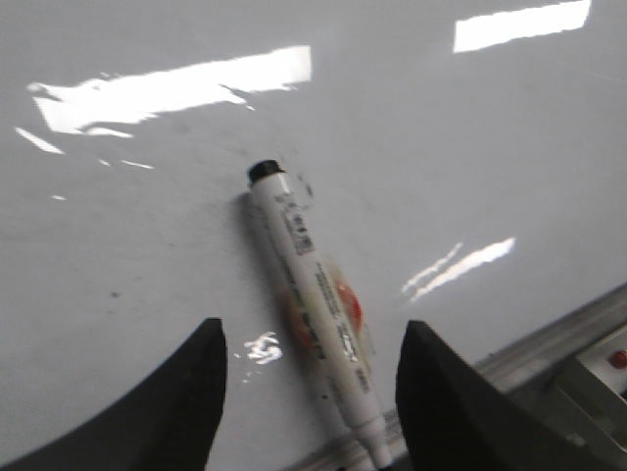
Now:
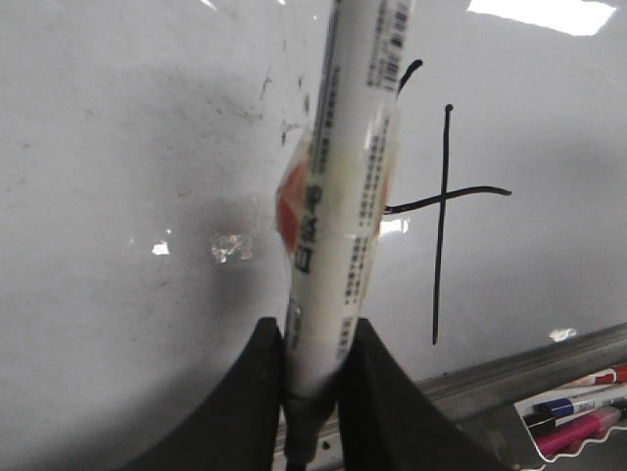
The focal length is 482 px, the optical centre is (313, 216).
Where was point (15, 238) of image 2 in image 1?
[149, 340]
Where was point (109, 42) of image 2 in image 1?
[170, 197]
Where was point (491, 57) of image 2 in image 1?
[435, 105]
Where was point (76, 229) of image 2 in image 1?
[184, 323]
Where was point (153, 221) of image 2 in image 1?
[230, 302]
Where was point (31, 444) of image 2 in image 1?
out of view
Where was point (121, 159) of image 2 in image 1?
[199, 268]
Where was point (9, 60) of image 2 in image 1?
[116, 230]
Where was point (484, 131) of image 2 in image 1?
[452, 159]
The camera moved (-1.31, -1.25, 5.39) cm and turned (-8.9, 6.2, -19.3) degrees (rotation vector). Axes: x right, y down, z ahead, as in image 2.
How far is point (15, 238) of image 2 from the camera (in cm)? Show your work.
In image 1: (149, 340)
Lens distortion: small
With the camera's turn undone = (149, 340) rotated by (8.9, -6.2, 19.3) degrees = (72, 197)
Shift in x = 72 - 15 = 57 px
Pixels from centre = 72 - 313 = -241 px
Depth = (focal length * move right - pixels from centre * move ahead) / shift = (482 * (-1.31) - (-241) * 5.39) / 57 = (-631.42 - (-1298.99)) / 57 = 667.57 / 57 = 11.7 cm
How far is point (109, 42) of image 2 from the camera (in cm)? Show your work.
In image 1: (170, 197)
Lens distortion: small
With the camera's turn undone = (170, 197) rotated by (8.9, -6.2, 19.3) degrees = (136, 61)
Shift in x = 136 - 109 = 27 px
Pixels from centre = 136 - 313 = -177 px
Depth = (focal length * move right - pixels from centre * move ahead) / shift = (482 * (-1.31) - (-177) * 5.39) / 27 = (-631.42 - (-954.03)) / 27 = 322.61 / 27 = 11.9 cm
